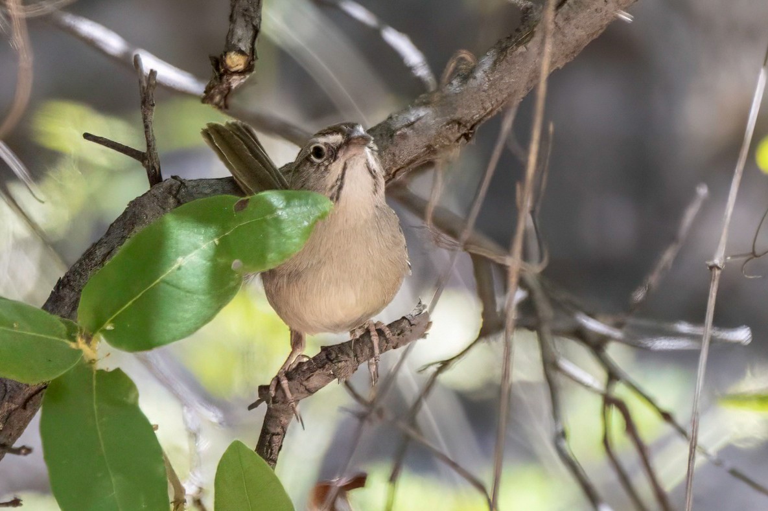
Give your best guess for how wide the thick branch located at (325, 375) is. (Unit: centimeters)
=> 1.1 cm
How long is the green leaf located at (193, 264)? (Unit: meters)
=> 0.078 m
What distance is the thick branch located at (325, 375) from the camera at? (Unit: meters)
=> 0.338 m
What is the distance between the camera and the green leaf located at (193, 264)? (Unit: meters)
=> 0.271 m
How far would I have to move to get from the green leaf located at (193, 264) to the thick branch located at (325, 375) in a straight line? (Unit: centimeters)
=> 8.6 cm
